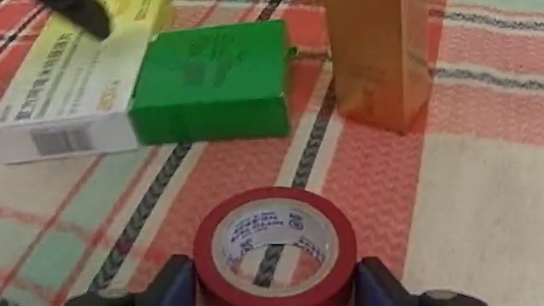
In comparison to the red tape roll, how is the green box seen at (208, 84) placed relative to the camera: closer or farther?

farther

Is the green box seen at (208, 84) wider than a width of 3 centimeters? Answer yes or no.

yes

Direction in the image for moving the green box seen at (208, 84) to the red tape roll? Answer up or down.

down

